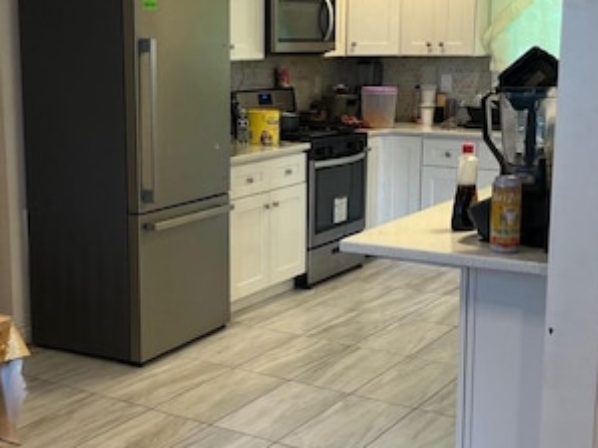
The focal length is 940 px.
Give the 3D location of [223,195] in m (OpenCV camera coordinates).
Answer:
(-0.37, -0.14, 4.55)

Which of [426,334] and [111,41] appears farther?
[426,334]

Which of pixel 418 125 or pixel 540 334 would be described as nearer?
pixel 540 334

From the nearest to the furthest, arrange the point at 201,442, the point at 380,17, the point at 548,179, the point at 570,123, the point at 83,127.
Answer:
the point at 570,123, the point at 548,179, the point at 201,442, the point at 83,127, the point at 380,17

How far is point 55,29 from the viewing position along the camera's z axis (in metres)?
4.06

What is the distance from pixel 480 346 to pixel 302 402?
4.80 feet

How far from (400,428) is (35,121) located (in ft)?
6.86

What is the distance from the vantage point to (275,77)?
6056mm

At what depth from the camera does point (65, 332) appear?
171 inches

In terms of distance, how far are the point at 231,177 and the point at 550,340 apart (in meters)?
2.78

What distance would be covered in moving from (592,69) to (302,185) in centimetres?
346

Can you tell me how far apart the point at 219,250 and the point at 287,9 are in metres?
1.68

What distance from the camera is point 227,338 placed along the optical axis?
464 cm

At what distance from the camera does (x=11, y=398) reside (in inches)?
102

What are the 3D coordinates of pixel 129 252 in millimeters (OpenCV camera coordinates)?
(-737, 122, 4058)

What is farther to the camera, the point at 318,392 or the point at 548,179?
the point at 318,392

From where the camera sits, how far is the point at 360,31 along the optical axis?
6.24 metres

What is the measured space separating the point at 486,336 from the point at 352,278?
3396 millimetres

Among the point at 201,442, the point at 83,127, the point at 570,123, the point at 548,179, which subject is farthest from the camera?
the point at 83,127

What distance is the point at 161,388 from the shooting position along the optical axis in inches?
155

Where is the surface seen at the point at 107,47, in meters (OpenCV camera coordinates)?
(-0.81, -0.75, 3.94)

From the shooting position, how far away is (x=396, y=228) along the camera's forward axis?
265cm

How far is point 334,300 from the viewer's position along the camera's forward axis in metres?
5.39
